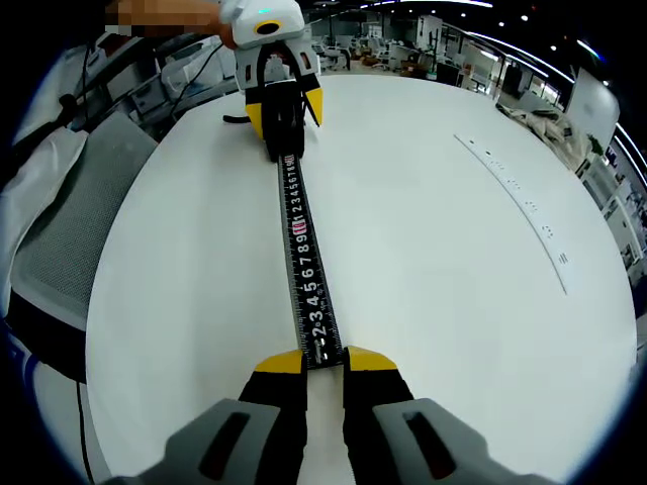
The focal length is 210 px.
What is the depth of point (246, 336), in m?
0.133
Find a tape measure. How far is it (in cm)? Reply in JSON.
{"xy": [313, 312], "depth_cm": 12.6}
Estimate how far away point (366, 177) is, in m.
0.212
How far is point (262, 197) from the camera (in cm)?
20.2
